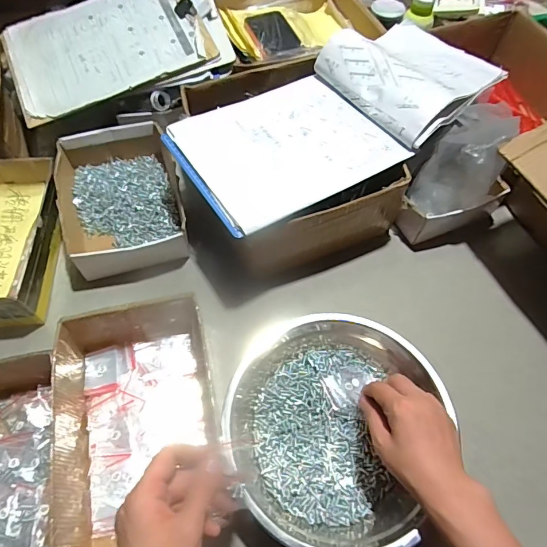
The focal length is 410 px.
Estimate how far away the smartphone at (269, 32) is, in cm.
77.2
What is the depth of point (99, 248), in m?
0.628
